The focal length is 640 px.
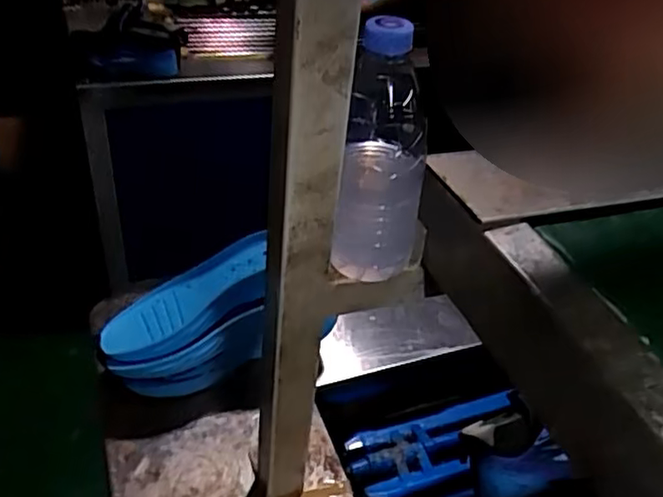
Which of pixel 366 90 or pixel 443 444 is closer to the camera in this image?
pixel 366 90

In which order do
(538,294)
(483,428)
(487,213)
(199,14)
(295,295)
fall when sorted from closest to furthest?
(538,294) < (487,213) < (295,295) < (483,428) < (199,14)

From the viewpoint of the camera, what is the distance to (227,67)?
1448 mm

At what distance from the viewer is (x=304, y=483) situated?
0.690 meters

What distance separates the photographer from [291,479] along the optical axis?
65.3 cm

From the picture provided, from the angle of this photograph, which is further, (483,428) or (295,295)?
(483,428)

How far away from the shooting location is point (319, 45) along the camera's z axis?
37.5cm

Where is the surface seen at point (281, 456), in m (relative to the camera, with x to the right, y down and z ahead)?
(-0.048, 0.203, 0.632)

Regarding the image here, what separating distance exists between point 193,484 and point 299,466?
0.399 feet

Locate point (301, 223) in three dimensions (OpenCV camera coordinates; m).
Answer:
(-0.021, -0.018, 0.448)

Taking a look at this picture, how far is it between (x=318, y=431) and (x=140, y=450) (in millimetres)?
193

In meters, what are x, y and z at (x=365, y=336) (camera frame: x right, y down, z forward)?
(0.047, 0.121, 0.878)

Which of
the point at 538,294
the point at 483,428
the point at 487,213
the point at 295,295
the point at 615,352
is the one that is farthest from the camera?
the point at 483,428

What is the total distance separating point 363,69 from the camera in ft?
1.391

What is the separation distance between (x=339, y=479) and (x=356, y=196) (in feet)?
1.223

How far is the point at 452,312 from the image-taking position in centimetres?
89.6

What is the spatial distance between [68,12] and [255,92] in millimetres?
724

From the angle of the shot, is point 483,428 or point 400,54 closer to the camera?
point 400,54

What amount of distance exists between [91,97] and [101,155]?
203 mm

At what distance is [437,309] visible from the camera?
90.1cm

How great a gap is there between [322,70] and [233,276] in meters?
0.430

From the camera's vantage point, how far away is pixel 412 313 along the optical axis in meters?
0.893

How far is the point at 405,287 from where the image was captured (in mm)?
523
